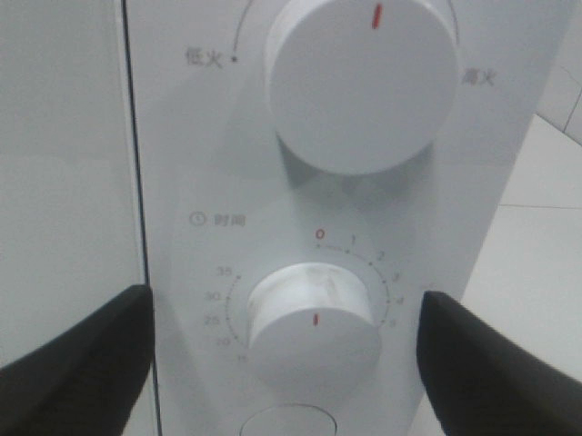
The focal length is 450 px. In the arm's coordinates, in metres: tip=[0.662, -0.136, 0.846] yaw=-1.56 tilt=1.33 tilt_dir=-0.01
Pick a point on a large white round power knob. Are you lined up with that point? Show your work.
Large white round power knob: at (364, 82)
Where the gripper would land if it went straight down: (292, 320)
Error right in the picture ~ 0.005 m
Error up in the picture ~ 0.000 m
Picture right, in the arm's axes = (cos(yaw), sin(yaw)) = (cos(-1.56), sin(-1.56)) = (0.011, -1.000)
Picture up, in the arm's axes = (-sin(yaw), cos(yaw)) = (1.000, 0.011)
Move = error right * picture right + error up * picture up = 0.005 * (0.011, -1.000) + 0.000 * (1.000, 0.011) = (0.000, -0.005) m
New position = tip + move = (0.662, -0.136) + (0.000, -0.005) = (0.662, -0.141) m
Distance to move = sqrt(0.000**2 + (-0.005)**2) = 0.005 m
Lined up (within 0.02 m)? 0.005 < 0.02, so yes
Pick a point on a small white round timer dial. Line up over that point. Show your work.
Small white round timer dial: at (314, 318)
Where the gripper would land if it went straight down: (292, 320)
Error right in the picture ~ 0.004 m
Error up in the picture ~ -0.004 m
Picture right, in the arm's axes = (cos(yaw), sin(yaw)) = (cos(-1.56), sin(-1.56)) = (0.011, -1.000)
Picture up, in the arm's axes = (-sin(yaw), cos(yaw)) = (1.000, 0.011)
Move = error right * picture right + error up * picture up = 0.004 * (0.011, -1.000) + (-0.004) * (1.000, 0.011) = (-0.004, -0.004) m
New position = tip + move = (0.662, -0.136) + (-0.004, -0.004) = (0.658, -0.140) m
Distance to move = sqrt((-0.004)**2 + (-0.004)**2) = 0.006 m
Lined up before moving (within 0.02 m)? 0.006 < 0.02, so yes
